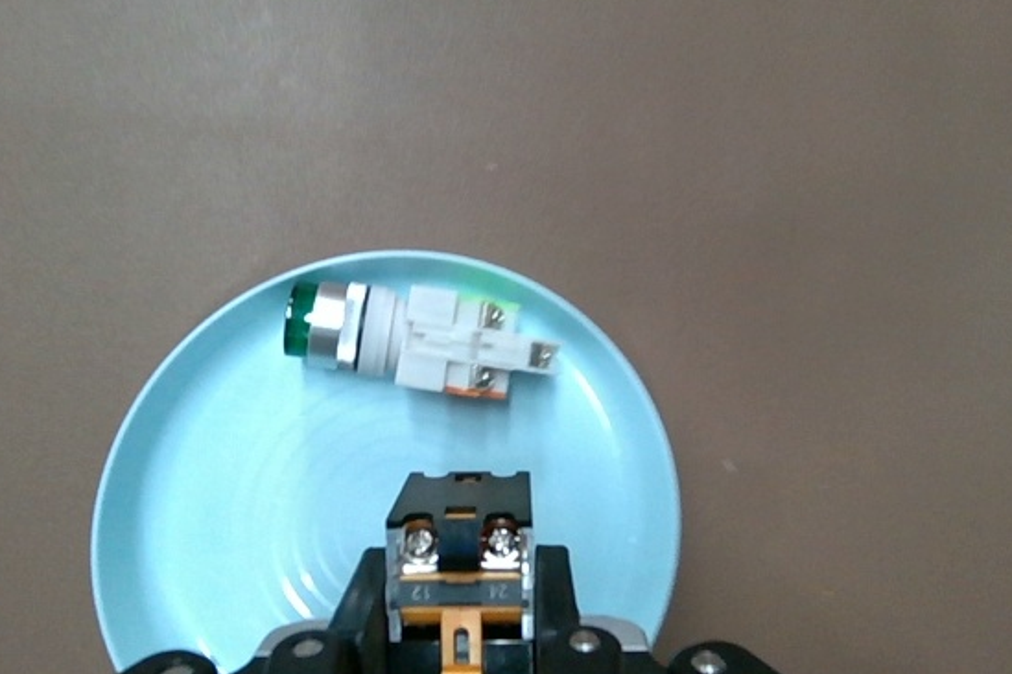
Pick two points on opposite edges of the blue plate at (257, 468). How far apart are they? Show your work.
Actual size ≈ 17.6 cm
Edge pixels: (105, 478), (665, 431)
Size in pixels = √((665 − 105)² + (478 − 431)²) = 562 px
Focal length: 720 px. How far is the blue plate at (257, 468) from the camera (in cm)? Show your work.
Distance from the camera = focal length × actual size ÷ size in pixels = 720 × 17.6 ÷ 562 = 22.5 cm
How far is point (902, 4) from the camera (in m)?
0.28
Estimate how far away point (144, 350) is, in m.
0.23
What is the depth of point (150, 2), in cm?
22.7
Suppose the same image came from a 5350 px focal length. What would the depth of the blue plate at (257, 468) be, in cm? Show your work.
Distance from the camera = focal length × actual size ÷ size in pixels = 5350 × 17.6 ÷ 562 = 167.5 cm
